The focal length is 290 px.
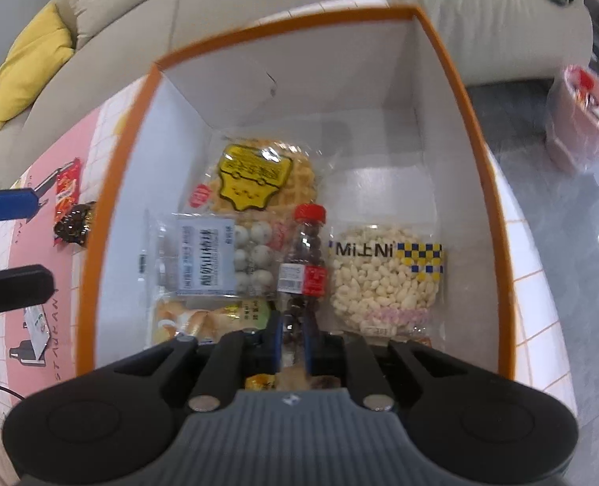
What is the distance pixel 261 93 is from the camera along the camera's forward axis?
0.234 meters

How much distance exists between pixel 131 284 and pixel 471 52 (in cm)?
66.2

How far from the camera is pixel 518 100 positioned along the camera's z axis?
613mm

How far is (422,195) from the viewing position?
0.700 feet

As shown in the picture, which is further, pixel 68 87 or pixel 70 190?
pixel 68 87

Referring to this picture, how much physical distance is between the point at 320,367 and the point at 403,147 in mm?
206

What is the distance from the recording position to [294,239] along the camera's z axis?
18.3cm

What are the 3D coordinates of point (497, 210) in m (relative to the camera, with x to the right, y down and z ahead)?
(0.075, -0.013, 0.093)

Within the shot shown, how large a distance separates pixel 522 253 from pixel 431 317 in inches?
3.82

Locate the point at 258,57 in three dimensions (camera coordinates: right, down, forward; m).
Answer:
(-0.031, -0.143, 0.194)

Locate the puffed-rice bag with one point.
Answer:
[387,278]

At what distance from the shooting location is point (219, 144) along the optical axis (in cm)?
28.1

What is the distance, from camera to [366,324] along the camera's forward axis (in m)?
0.176

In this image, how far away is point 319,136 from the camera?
254 millimetres

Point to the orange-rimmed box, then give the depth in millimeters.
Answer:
(118,179), 166 millimeters

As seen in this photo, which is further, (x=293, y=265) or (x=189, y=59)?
(x=189, y=59)

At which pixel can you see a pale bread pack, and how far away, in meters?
[202,318], 0.186 meters

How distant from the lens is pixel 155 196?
20.4cm

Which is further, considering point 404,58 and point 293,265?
point 404,58

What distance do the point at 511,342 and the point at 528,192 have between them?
0.711 m

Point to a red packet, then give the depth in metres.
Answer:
[67,187], 0.339 metres

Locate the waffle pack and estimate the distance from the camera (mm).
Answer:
(256,179), 217 mm
